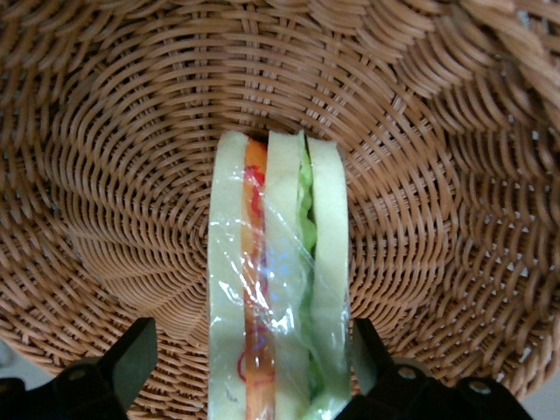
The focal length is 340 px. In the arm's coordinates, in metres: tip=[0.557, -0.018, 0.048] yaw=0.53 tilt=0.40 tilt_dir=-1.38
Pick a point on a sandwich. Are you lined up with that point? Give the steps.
Sandwich: pixel (281, 281)
Going straight down, the gripper lands at: (268, 276)
Gap right in the picture ≈ 0.016 m
Gap up in the picture ≈ 0.051 m
Picture right, in the arm's axes = (cos(yaw), sin(yaw)) = (cos(0.53), sin(0.53)) = (0.863, 0.506)
Picture up, in the arm's axes = (-sin(yaw), cos(yaw)) = (-0.506, 0.863)
Move = gap right · picture right + gap up · picture up = 0.016 · (0.863, 0.506) + 0.051 · (-0.506, 0.863) = (-0.012, 0.052) m
Target = tip + move = (0.557, -0.018) + (-0.012, 0.052) = (0.545, 0.034) m
Length of the move = √((-0.012)² + 0.052²) = 0.053 m
Lined up (within 0.02 m)? 0.053 ≥ 0.02, so no
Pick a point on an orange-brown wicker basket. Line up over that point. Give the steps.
Orange-brown wicker basket: pixel (131, 174)
Going straight down, the gripper lands at: (268, 276)
Gap right in the picture ≈ -0.066 m
Gap up in the picture ≈ 0.061 m
Picture right, in the arm's axes = (cos(yaw), sin(yaw)) = (cos(0.53), sin(0.53)) = (0.863, 0.506)
Picture up, in the arm's axes = (-sin(yaw), cos(yaw)) = (-0.506, 0.863)
Move = gap right · picture right + gap up · picture up = -0.066 · (0.863, 0.506) + 0.061 · (-0.506, 0.863) = (-0.088, 0.019) m
Target = tip + move = (0.557, -0.018) + (-0.088, 0.019) = (0.469, 0.001) m
Length of the move = √((-0.088)² + 0.019²) = 0.090 m
Lined up before the move (within 0.02 m)? 0.090 ≥ 0.02, so no
